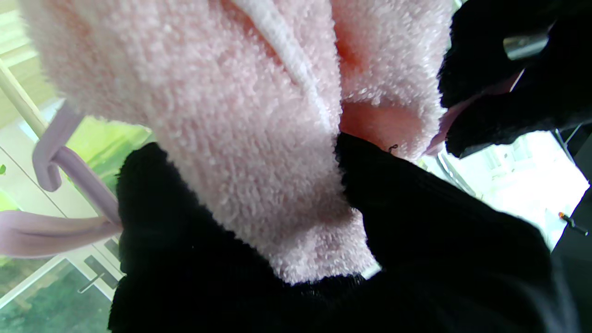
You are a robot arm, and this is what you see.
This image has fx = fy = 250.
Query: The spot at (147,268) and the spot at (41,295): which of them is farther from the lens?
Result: The spot at (41,295)
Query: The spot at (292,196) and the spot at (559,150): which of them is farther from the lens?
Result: The spot at (559,150)
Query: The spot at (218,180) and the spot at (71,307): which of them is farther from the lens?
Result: The spot at (71,307)
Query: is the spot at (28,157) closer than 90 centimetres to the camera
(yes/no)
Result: Yes
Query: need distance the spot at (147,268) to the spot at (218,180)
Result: 3 centimetres
